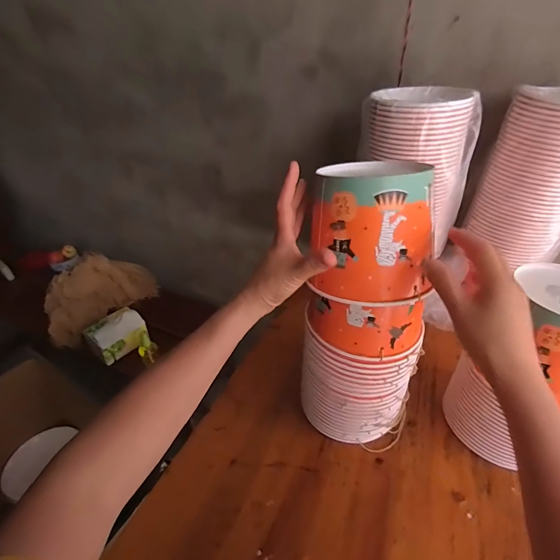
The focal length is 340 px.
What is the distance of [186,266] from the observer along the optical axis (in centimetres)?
110.1

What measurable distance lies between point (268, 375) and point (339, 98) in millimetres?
627

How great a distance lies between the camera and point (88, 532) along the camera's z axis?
26.9 centimetres

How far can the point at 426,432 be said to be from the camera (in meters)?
0.541

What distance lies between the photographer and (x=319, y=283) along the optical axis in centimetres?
40.7

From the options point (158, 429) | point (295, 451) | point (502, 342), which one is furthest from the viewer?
point (295, 451)

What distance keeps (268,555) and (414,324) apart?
1.111 feet

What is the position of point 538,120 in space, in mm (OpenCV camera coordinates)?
(408, -252, 535)

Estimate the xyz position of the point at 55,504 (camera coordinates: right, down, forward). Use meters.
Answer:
(-0.170, 0.170, 0.258)

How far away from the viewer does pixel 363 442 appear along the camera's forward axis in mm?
522

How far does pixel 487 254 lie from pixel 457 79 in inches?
20.88

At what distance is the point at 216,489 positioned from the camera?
0.482 m

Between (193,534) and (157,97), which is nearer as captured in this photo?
(193,534)

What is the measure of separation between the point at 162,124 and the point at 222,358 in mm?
894

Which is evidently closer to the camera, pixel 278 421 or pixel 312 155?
pixel 278 421

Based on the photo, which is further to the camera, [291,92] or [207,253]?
[207,253]

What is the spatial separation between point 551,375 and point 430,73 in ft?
1.908

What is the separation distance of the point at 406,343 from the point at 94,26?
155.6 centimetres

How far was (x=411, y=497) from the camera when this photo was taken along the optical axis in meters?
0.459

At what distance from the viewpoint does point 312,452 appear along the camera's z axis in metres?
0.522

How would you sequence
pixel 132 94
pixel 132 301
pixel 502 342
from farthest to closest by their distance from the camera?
1. pixel 132 94
2. pixel 132 301
3. pixel 502 342

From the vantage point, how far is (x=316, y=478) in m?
0.489

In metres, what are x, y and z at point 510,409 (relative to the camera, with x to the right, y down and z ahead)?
(0.181, 0.101, 0.266)
